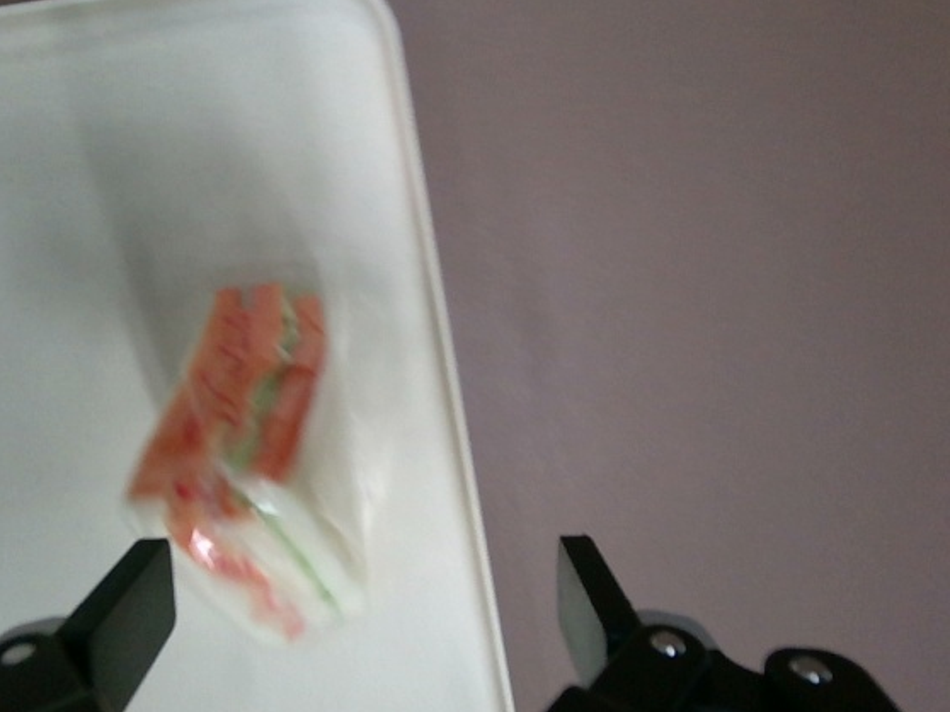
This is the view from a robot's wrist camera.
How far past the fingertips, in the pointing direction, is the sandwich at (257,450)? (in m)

Around 0.039 meters.

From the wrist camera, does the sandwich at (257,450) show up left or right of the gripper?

Left.

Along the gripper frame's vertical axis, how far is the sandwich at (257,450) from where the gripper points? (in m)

Up 0.009 meters.

